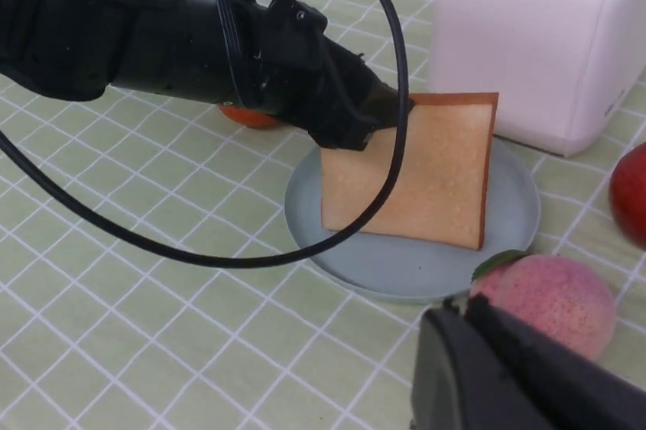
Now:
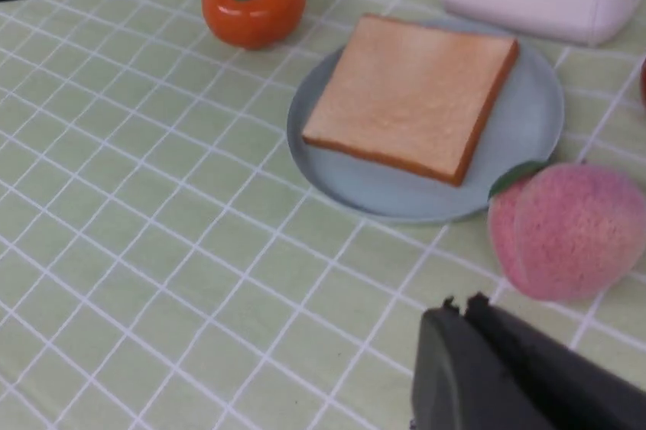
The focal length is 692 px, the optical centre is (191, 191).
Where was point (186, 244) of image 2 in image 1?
[179, 300]
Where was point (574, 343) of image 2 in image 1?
hidden
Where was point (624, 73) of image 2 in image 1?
[594, 183]
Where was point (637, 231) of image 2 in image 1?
[605, 320]
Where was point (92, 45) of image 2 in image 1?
[100, 108]
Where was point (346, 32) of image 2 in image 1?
hidden
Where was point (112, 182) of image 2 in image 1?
[111, 236]
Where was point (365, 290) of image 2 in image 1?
[349, 359]
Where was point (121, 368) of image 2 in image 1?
[106, 415]
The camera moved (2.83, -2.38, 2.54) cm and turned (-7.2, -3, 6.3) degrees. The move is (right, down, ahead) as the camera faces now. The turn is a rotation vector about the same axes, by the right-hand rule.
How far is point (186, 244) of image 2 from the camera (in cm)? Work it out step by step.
Match in image 1: (179, 300)
Lens distortion: small
With the camera's turn undone = (179, 300) rotated by (7.2, 3, -6.3) degrees = (222, 211)
Shift in x = 222 − 186 = 36 px
Pixels from centre = 222 − 191 = 31 px
Depth = (focal length × move right − pixels from centre × move ahead) ÷ shift = (692 × 2.83 − 31 × 2.54) ÷ 36 = (1958.36 − 78.74) ÷ 36 = 1879.62 ÷ 36 = 52.2 cm
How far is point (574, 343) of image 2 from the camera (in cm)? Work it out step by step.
Match in image 1: hidden, so can't triangulate
Depth ≈ 39.0 cm
